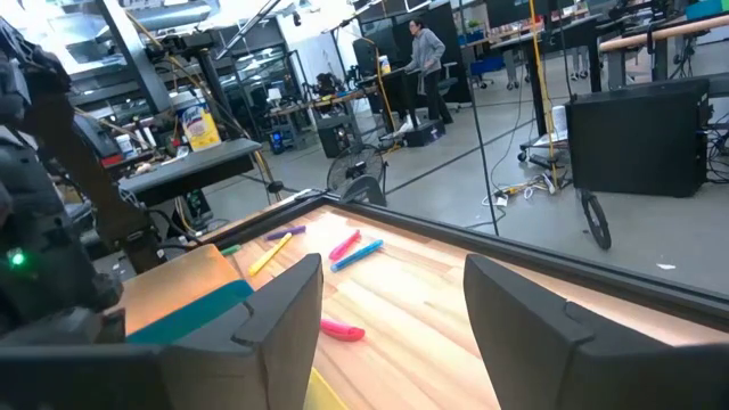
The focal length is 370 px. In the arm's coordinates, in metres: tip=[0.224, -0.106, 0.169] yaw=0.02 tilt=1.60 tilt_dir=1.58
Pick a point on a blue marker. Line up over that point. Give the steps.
Blue marker: at (376, 245)
Spot straight below the gripper: below the picture
Error right in the picture: about -0.036 m
Error up in the picture: about 0.404 m
Picture right, in the arm's axes = (cos(yaw), sin(yaw)) = (cos(0.02), sin(0.02)) = (1.000, 0.020)
Picture up, in the arm's axes = (-sin(yaw), cos(yaw)) = (-0.020, 1.000)
Move = error right * picture right + error up * picture up = -0.036 * (1.000, 0.020) + 0.404 * (-0.020, 1.000) = (-0.044, 0.403) m
Goal = tip + move = (0.224, -0.106) + (-0.044, 0.403) = (0.180, 0.297) m
Length of the move = sqrt((-0.044)^2 + 0.403^2) = 0.405 m
Already lined up (within 0.02 m)? 0.405 >= 0.02, so no
